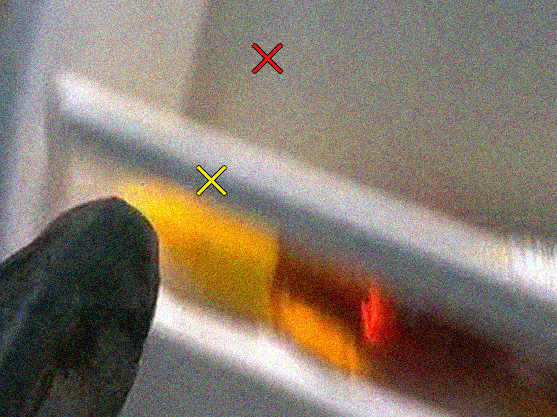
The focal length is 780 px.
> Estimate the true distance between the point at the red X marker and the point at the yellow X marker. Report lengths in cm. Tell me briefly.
Around 5.4 centimetres, point to point.
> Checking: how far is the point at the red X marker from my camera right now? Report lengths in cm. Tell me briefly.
20.3 centimetres.
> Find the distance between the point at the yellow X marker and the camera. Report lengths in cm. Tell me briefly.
Roughly 16.2 centimetres from the viewpoint.
